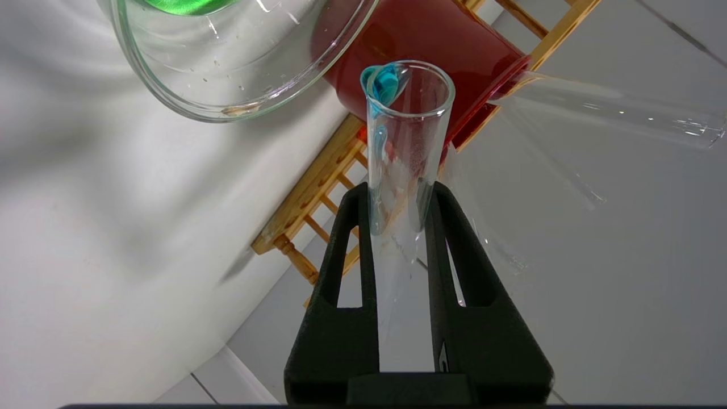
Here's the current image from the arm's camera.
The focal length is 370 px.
Along the viewing direction, how far away is the spot at (452, 135)?
Roughly 16.1 centimeters
does the spot at (96, 150) sit further than 6 centimeters away from the lens
Answer yes or no.
Yes
I'm trying to tell which is farther from the camera, the spot at (297, 133) or the spot at (306, 39).
The spot at (297, 133)
how far away is the spot at (275, 185) from the spot at (96, 150)
Roughly 16.9 centimeters
Estimate the real-world distance between the spot at (297, 133) and the spot at (452, 135).
Roughly 13.3 centimeters
